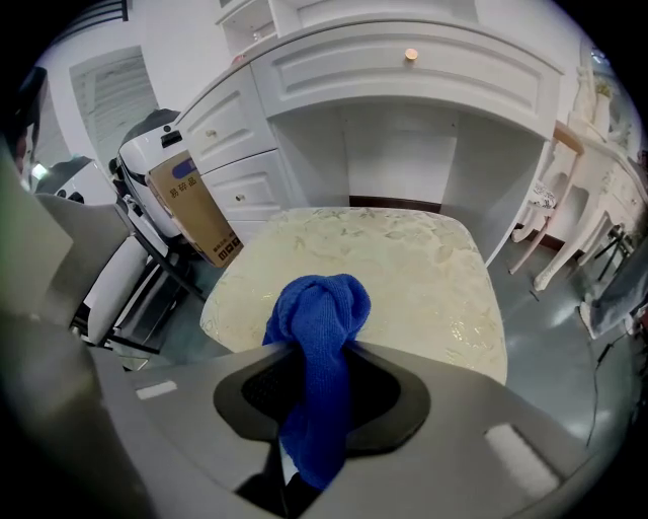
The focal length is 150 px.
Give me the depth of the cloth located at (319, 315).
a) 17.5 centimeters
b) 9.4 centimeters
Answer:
b
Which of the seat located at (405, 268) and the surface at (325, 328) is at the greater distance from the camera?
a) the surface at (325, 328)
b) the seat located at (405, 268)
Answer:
b
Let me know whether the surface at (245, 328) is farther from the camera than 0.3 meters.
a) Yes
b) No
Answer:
b
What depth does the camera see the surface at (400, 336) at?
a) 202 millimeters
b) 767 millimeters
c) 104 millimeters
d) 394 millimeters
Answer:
c
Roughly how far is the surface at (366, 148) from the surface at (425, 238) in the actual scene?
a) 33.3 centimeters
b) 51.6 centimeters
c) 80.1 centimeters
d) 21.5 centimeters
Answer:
c
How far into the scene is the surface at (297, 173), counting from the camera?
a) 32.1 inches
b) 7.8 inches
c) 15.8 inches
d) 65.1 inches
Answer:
c
